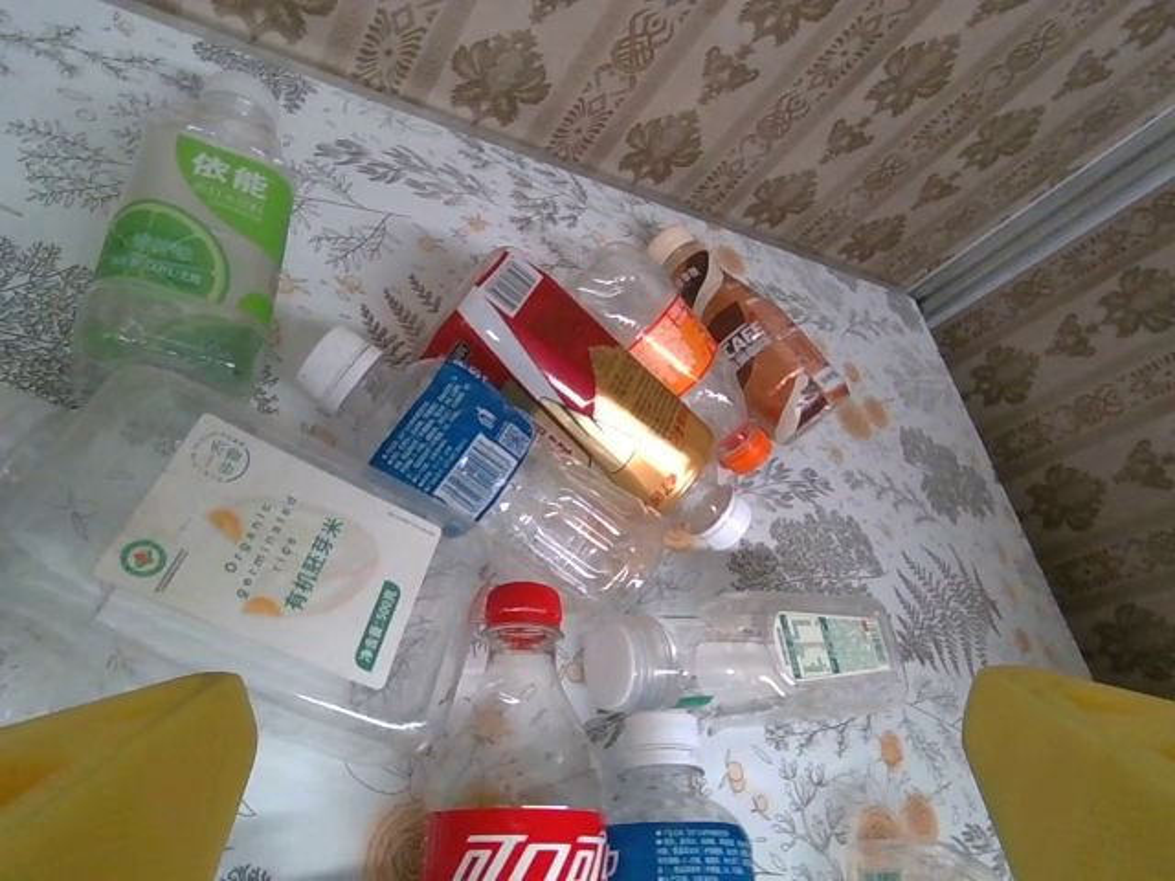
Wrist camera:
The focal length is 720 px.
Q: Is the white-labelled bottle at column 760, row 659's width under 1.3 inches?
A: Nope
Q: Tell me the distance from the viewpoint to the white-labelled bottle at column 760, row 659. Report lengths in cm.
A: 31.3 centimeters
